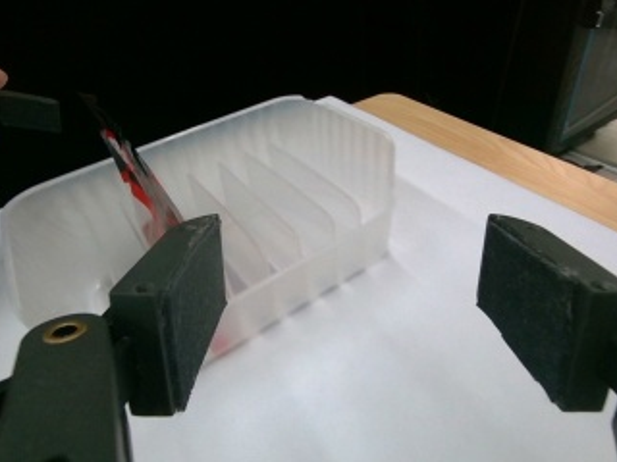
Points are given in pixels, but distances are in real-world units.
The point at x=600, y=210 to the point at x=577, y=60, how far? A rough figure will do.
Answer: Roughly 115 cm.
Depth of the point at x=577, y=60 from the viewer? A rough figure will do.
Answer: Roughly 123 cm.
How far is the point at x=600, y=210 from me, looking through this camera? A rough figure will do.
Answer: Roughly 36 cm.
Please verify whether the lens is less than 70 cm from the point at x=594, y=143. Yes or no?
Answer: No.
How far are the point at x=438, y=409 and the point at x=375, y=426 from each other? A rough figure will do.
Answer: Roughly 4 cm.
